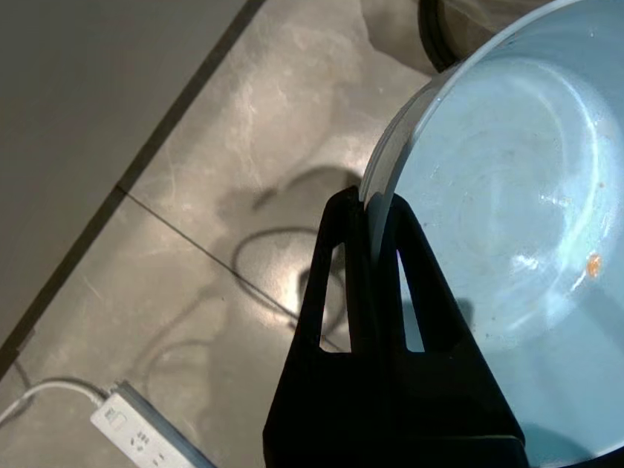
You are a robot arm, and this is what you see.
Operator: what's the gap in depth from pixel column 34, row 173 to the white power strip at column 145, row 438
Roughly is fine.
Robot: About 26 centimetres.
Operator: need distance the white power strip at column 145, row 438 to pixel column 240, row 359
Roughly is fine.
Robot: About 16 centimetres.
Operator: Pixel column 482, row 10 closer than pixel column 186, row 100? Return a boolean.
Robot: True
Operator: What depth does the camera see pixel column 268, row 336 at? Roughly is fine.
Robot: About 65 centimetres.
Operator: Guess how far pixel column 35, row 1 is from the lens. Roughly is fine.
Robot: About 27 centimetres.
